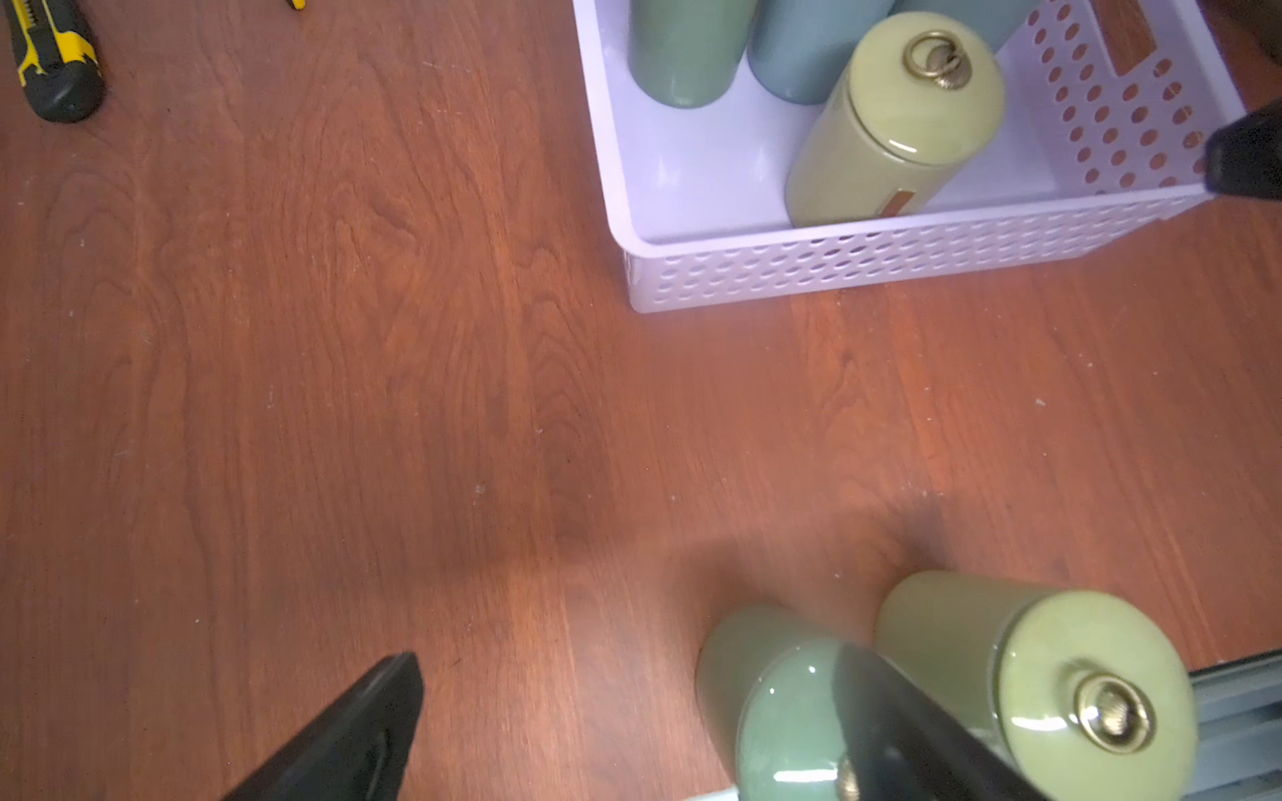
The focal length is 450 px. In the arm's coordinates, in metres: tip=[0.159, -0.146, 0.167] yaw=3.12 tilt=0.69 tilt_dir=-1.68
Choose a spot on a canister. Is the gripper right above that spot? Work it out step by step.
Canister: at (915, 107)
Spot straight below the gripper: (612, 571)
Offset right in the image: about 0.139 m
Offset up in the image: about 0.204 m
Image right, in the arm's axes = (cos(yaw), sin(yaw)) = (cos(3.12), sin(3.12)) = (-1.000, 0.022)
Image up, in the arm's axes = (-sin(yaw), cos(yaw)) = (-0.022, -1.000)
Move = offset right * image right + offset up * image up = 0.139 * (-1.000, 0.022) + 0.204 * (-0.022, -1.000) = (-0.143, -0.201) m
Goal = tip + move = (0.159, -0.146) + (-0.143, -0.201) = (0.016, -0.347) m
Distance to move = sqrt((-0.143)^2 + (-0.201)^2) = 0.247 m
Lined up (within 0.02 m)? 0.247 >= 0.02, so no
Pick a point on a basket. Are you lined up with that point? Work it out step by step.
Basket: at (1092, 165)
Spot straight below the gripper: (612, 571)
Offset right in the image: about 0.314 m
Offset up in the image: about 0.238 m
Image right, in the arm's axes = (cos(yaw), sin(yaw)) = (cos(3.12), sin(3.12)) = (-1.000, 0.022)
Image up, in the arm's axes = (-sin(yaw), cos(yaw)) = (-0.022, -1.000)
Move = offset right * image right + offset up * image up = 0.314 * (-1.000, 0.022) + 0.238 * (-0.022, -1.000) = (-0.319, -0.231) m
Goal = tip + move = (0.159, -0.146) + (-0.319, -0.231) = (-0.160, -0.377) m
Distance to move = sqrt((-0.319)^2 + (-0.231)^2) = 0.394 m
Lined up (within 0.02 m)? 0.394 >= 0.02, so no
